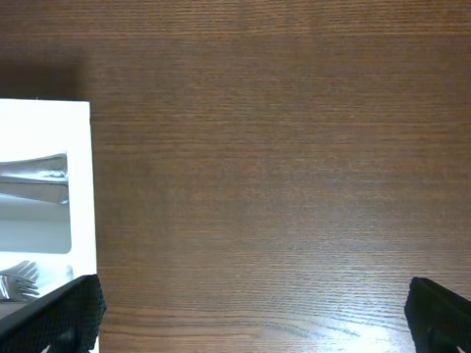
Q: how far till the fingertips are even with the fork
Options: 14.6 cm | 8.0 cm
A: 14.6 cm
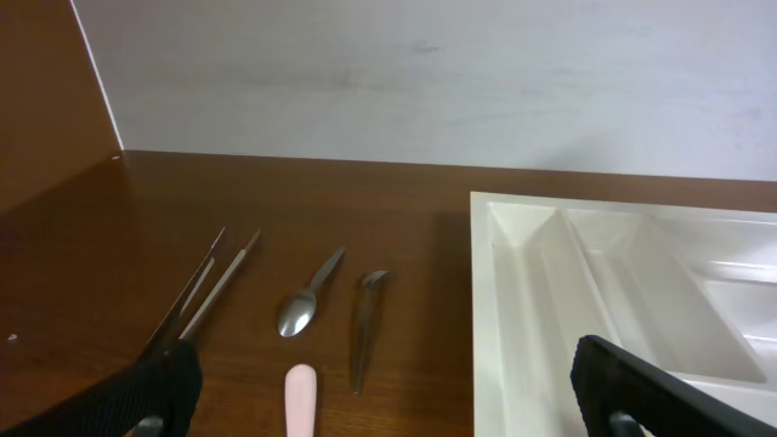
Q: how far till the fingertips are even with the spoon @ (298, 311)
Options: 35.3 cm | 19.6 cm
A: 19.6 cm
